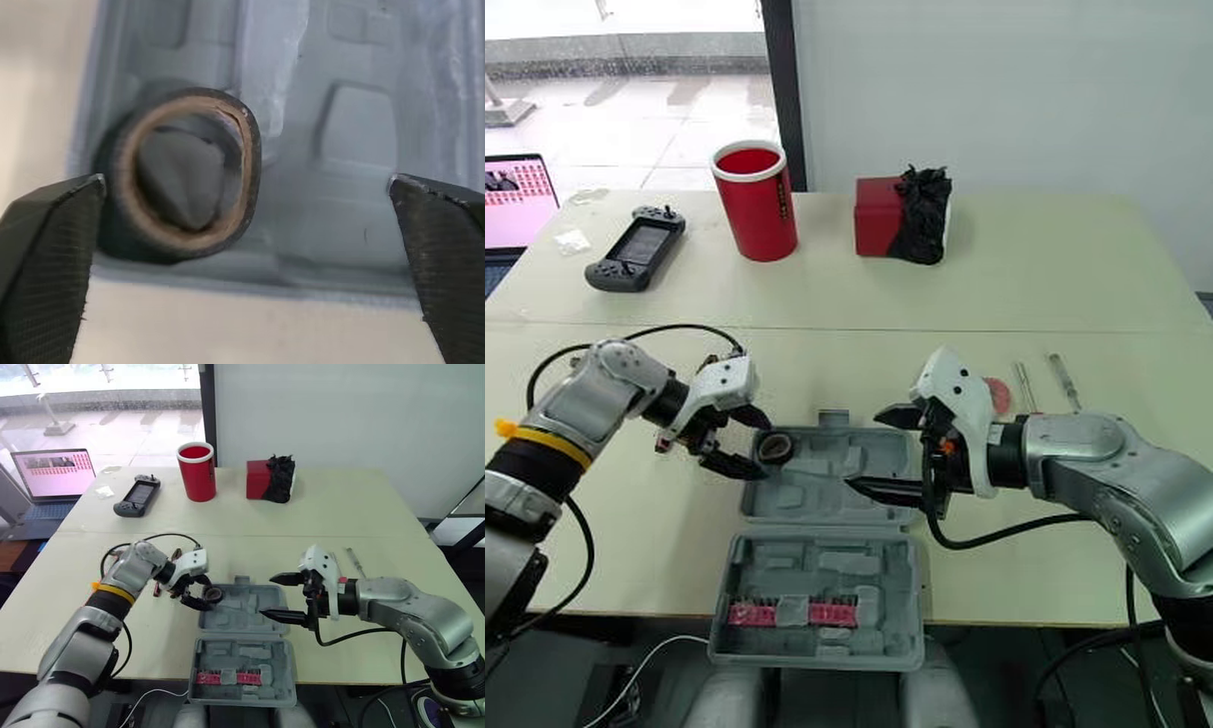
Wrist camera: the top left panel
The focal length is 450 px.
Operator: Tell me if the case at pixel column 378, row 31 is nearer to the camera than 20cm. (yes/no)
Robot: yes
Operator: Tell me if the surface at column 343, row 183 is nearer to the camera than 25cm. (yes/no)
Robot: yes
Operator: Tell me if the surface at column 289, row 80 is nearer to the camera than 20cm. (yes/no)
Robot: yes
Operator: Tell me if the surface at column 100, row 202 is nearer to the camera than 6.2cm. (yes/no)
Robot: no
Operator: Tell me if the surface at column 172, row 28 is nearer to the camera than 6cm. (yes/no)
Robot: no
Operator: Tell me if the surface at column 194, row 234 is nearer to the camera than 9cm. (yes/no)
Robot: no
